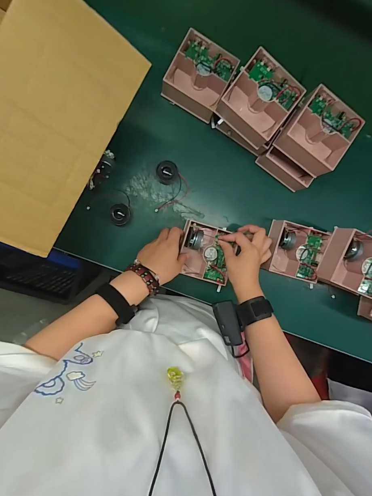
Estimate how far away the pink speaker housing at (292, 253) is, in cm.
51.6
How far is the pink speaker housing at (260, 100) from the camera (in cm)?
43.1
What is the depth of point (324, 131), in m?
0.420
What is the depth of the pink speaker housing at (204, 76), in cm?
46.8
